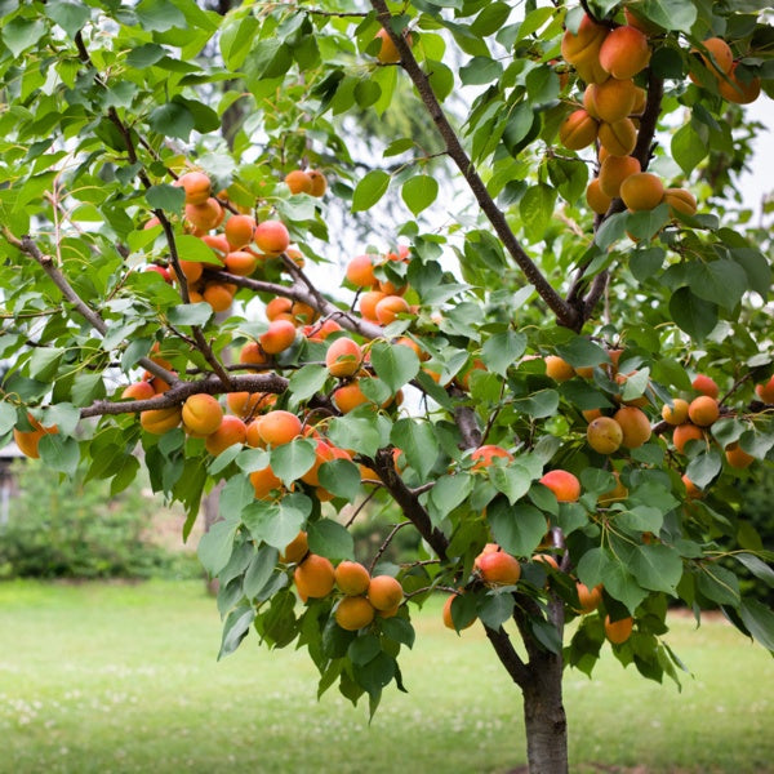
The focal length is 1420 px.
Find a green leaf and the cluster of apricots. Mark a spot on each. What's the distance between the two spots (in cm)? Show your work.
Green leaf: pixel (516, 526), depth ≈ 135.8 cm
Cluster of apricots: pixel (626, 110), depth ≈ 133.7 cm
Difference in the image plane ≈ 40.7 cm
Depth difference = 135.8 - 133.7 = 2.1 cm
Total distance = sqrt(difference in the image plane^2 + depth difference^2) = sqrt(40.7^2 + 2.1^2) = 40.8 cm
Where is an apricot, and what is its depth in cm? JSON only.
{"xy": [625, 52], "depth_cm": 124.5}
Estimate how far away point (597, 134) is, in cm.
141.4
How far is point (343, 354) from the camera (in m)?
1.362
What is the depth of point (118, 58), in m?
1.350
